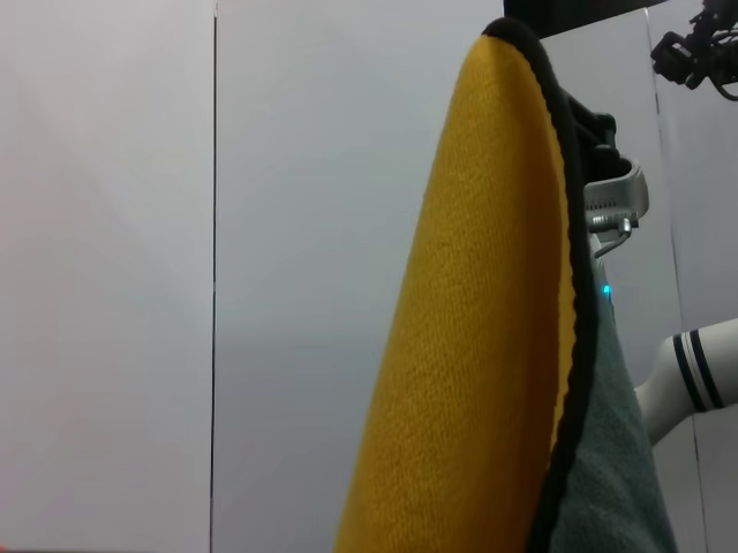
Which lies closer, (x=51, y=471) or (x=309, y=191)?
(x=51, y=471)

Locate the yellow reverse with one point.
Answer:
(484, 347)

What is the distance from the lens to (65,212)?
66.2 centimetres

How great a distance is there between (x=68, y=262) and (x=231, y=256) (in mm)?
256

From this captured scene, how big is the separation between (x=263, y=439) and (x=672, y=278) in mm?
712

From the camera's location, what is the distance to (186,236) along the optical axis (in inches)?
32.95

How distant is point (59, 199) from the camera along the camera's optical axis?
0.656m

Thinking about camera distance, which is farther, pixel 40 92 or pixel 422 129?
pixel 422 129

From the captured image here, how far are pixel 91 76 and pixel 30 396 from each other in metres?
0.326

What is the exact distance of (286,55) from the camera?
0.915 metres

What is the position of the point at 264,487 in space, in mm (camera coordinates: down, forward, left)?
(251, 848, 116)

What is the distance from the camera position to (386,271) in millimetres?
874

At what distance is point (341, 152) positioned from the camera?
89.9cm

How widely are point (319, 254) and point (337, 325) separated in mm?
94

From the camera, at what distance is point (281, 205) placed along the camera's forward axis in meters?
0.897

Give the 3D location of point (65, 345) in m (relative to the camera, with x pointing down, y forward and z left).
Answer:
(0.059, 0.641, 0.268)

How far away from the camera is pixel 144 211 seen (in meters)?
0.769
